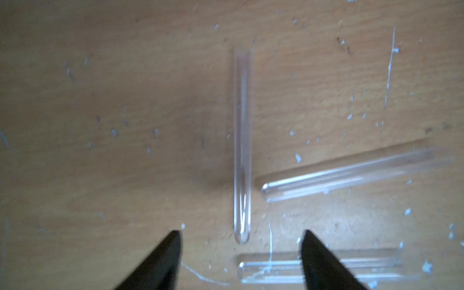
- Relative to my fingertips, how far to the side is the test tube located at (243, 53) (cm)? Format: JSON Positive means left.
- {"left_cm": -0.5}
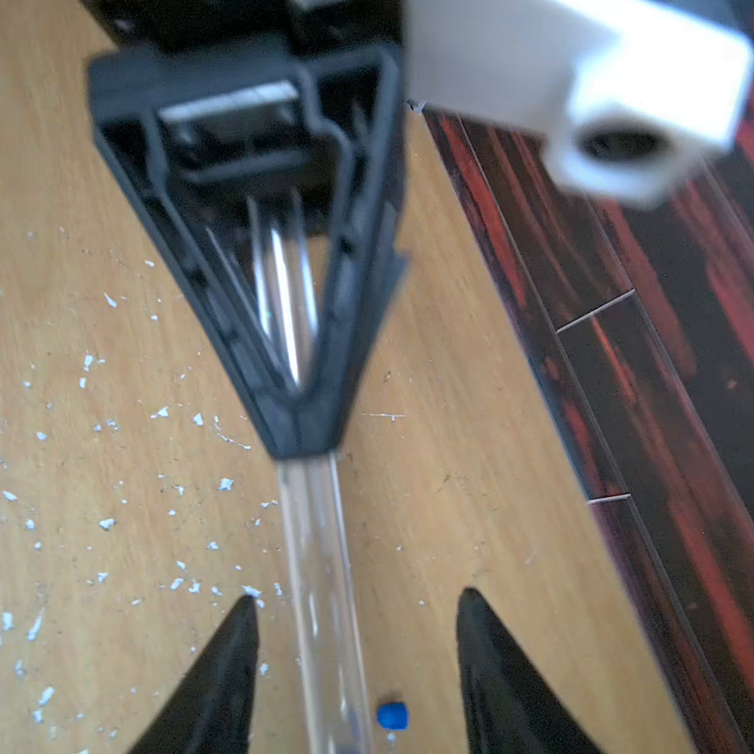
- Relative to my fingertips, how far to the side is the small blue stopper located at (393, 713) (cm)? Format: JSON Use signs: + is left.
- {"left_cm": -3.2}
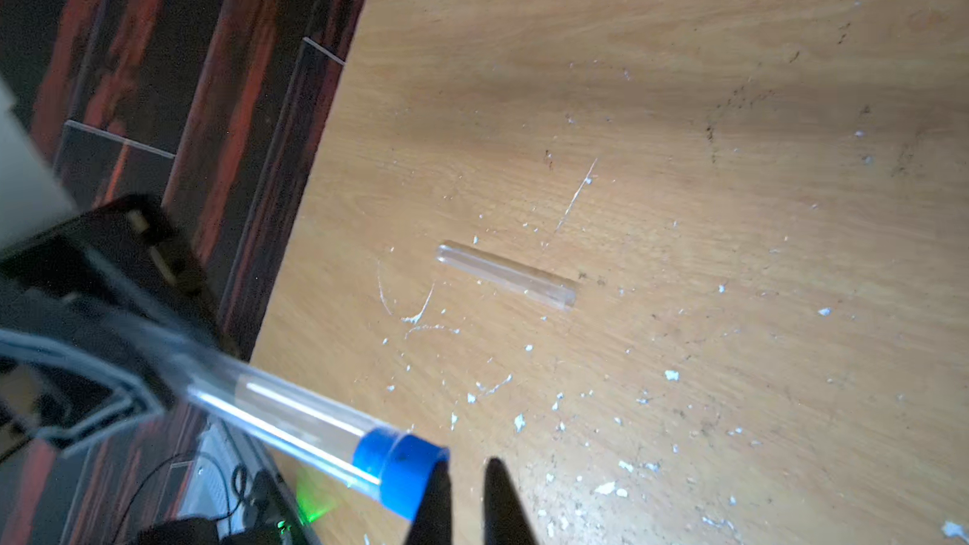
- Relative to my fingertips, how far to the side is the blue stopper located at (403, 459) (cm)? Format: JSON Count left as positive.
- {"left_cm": 1.3}
